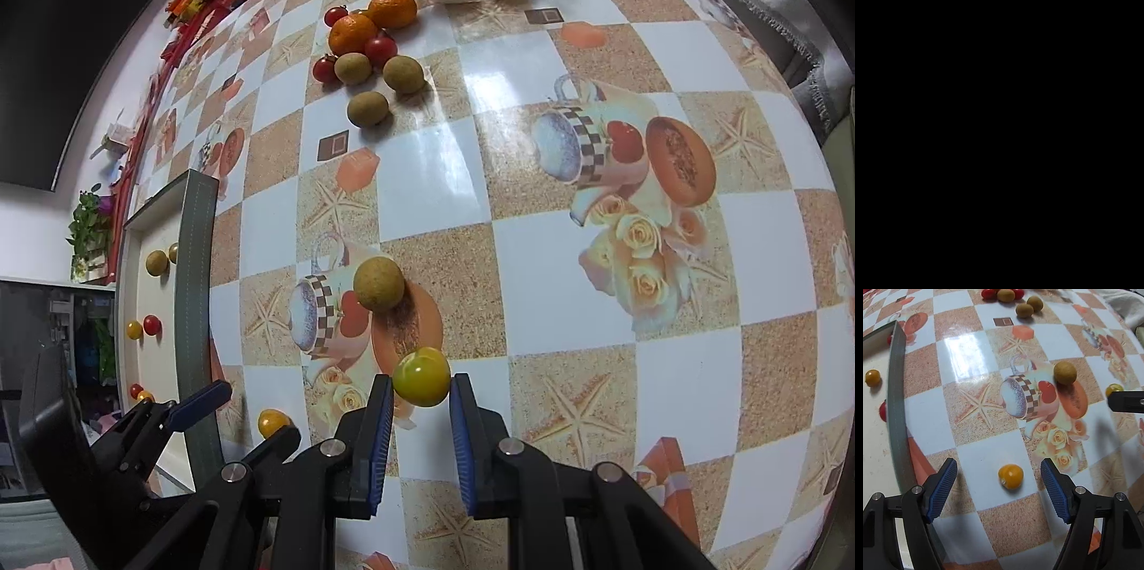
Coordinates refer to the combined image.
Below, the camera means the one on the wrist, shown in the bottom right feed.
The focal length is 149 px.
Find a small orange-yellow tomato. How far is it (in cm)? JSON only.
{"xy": [1010, 476], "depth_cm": 11.9}
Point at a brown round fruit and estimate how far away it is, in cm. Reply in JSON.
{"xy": [1064, 373], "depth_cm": 13.7}
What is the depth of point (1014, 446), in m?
0.138
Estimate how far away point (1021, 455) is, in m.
0.136
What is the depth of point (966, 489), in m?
0.126
